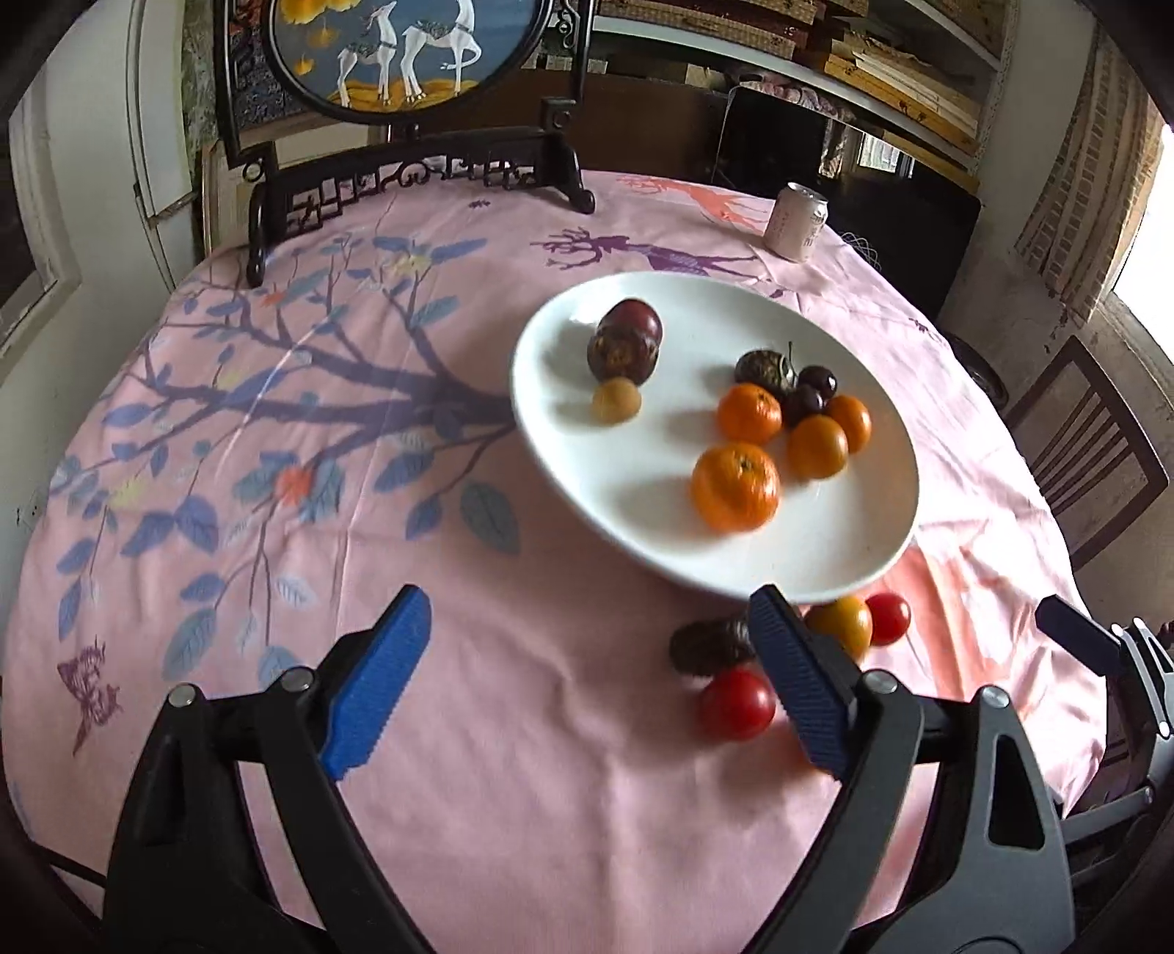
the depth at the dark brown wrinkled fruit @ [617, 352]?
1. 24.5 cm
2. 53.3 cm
1
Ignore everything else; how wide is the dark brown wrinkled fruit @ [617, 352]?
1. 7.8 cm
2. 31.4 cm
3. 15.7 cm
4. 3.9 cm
4
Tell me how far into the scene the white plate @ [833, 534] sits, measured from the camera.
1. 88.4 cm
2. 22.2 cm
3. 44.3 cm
2
